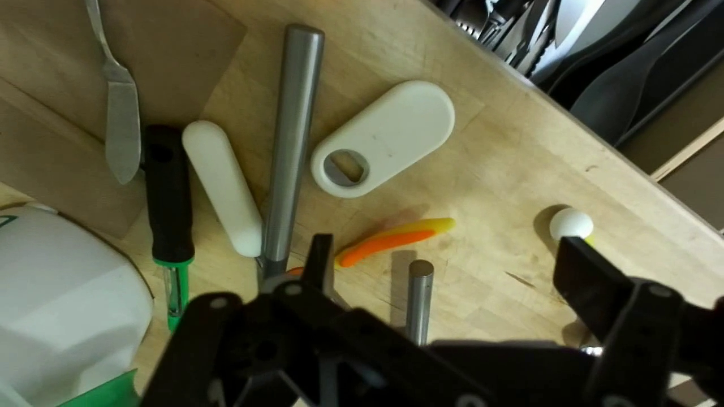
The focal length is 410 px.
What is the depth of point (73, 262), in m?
0.287
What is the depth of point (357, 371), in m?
0.085
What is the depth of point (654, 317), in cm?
9.8
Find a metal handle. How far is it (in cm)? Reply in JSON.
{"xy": [302, 37], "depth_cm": 22.1}
